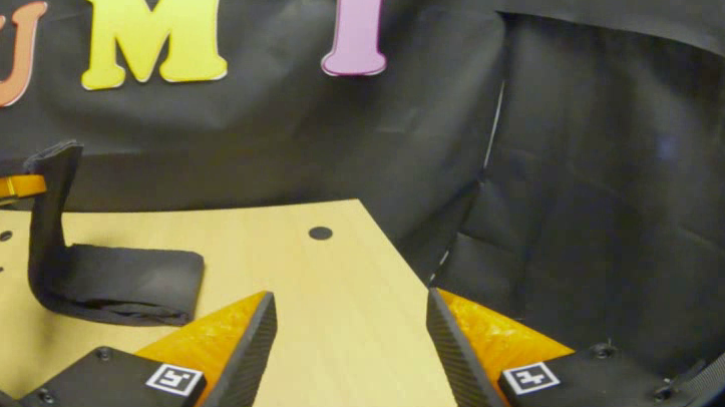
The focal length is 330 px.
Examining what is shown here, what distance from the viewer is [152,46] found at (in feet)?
1.621

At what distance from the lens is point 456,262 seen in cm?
111.9

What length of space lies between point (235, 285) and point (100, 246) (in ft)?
1.024

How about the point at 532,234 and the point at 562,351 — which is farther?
the point at 532,234

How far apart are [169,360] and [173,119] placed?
67.6 cm

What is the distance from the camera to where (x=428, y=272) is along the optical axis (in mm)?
1180

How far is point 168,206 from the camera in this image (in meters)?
0.718

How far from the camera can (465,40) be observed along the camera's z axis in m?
0.718

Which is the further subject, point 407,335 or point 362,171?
point 362,171

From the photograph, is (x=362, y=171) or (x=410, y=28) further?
(x=362, y=171)

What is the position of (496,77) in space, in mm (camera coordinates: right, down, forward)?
(386, -391, 783)

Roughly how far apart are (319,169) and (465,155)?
0.431 meters

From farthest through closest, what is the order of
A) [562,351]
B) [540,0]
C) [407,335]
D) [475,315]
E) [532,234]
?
[532,234] > [540,0] > [407,335] > [475,315] > [562,351]

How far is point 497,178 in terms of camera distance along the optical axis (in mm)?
909

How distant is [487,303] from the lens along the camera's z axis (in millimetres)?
1059

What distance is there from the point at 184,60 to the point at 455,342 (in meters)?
0.713

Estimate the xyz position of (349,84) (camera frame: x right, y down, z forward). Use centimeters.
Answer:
(-2.9, -31.4, 70.0)

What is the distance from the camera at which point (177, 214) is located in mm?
722

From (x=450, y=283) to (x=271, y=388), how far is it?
0.919m

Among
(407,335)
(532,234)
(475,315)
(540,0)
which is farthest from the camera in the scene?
(532,234)

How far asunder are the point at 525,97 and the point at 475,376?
853 mm

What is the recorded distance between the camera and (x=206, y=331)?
0.344ft

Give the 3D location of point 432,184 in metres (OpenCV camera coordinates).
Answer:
(0.206, -0.059, 0.922)
